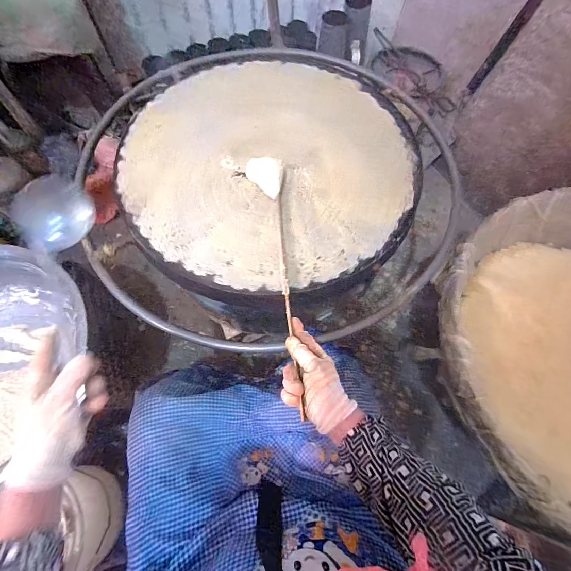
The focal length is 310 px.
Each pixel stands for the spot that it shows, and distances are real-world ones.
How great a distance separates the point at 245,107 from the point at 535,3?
0.925m

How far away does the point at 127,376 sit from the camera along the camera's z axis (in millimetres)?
968

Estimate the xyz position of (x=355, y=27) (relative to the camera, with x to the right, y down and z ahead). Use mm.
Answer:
(243, -901, 1075)

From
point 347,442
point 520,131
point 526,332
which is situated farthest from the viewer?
point 520,131

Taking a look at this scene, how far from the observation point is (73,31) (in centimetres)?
97.2

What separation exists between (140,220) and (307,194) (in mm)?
327

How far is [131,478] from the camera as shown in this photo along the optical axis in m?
0.476

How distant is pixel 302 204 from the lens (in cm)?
60.9

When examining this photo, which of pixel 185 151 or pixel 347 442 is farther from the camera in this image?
pixel 185 151

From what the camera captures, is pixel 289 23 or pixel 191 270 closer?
pixel 191 270

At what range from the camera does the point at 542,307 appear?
0.815 meters

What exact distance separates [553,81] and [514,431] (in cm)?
109.6

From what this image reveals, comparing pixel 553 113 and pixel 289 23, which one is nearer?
pixel 553 113

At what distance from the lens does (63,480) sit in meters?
0.333

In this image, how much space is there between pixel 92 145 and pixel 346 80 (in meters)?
0.614

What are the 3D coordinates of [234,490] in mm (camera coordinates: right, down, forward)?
(-79, 318, 477)

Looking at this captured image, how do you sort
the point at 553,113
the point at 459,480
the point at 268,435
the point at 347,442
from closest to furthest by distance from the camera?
the point at 347,442, the point at 268,435, the point at 459,480, the point at 553,113

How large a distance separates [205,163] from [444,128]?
3.359ft

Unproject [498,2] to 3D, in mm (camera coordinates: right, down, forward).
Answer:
(724, -964, 1050)

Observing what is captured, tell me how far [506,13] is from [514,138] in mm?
401

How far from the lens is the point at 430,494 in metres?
0.334

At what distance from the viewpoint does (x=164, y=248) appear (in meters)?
0.565

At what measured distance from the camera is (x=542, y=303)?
0.817 metres
